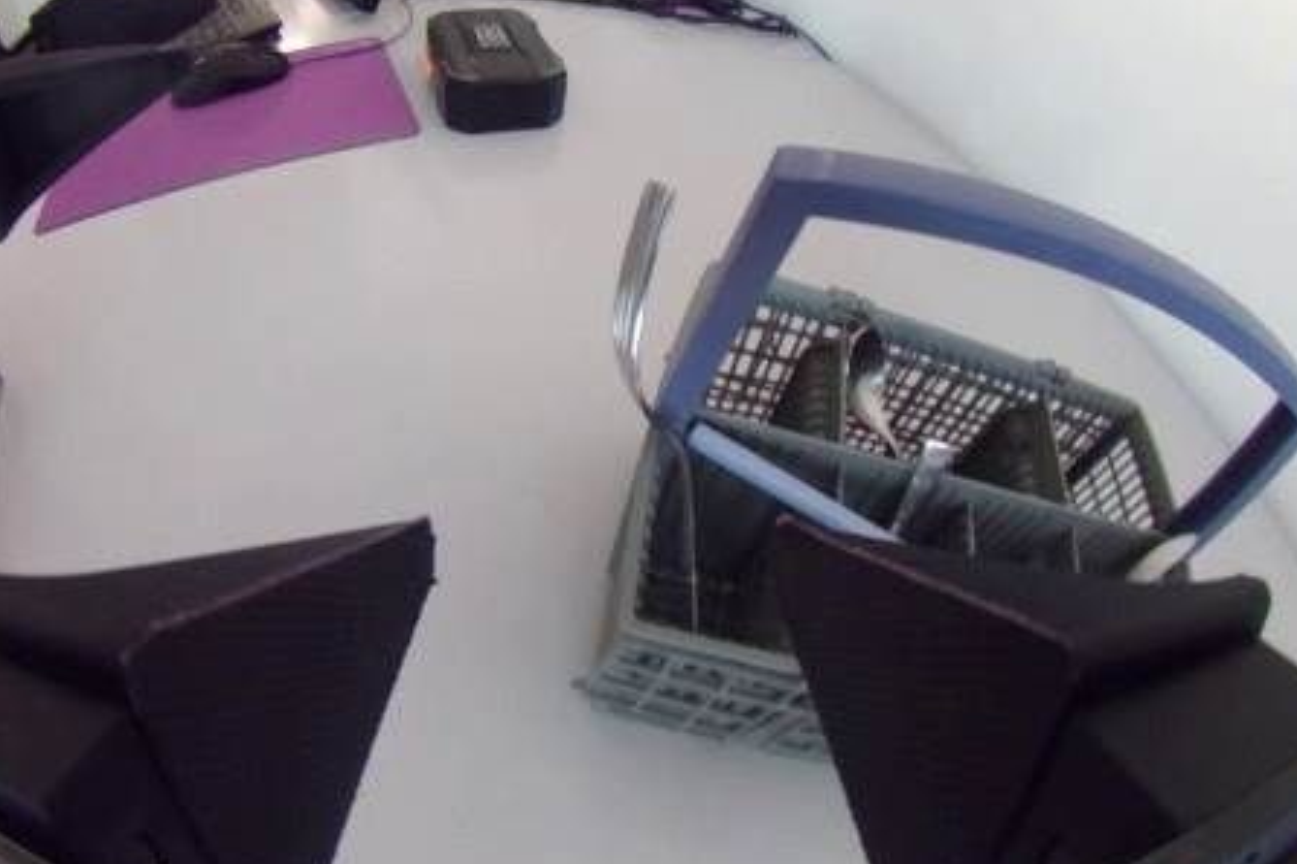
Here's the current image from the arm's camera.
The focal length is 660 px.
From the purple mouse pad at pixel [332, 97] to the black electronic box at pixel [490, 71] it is 6.6 inches.
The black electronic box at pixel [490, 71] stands 2.1 inches high.
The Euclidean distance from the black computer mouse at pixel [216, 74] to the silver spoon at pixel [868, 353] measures 24.0 inches.
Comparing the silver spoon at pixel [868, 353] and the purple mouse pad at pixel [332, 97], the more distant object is the purple mouse pad.
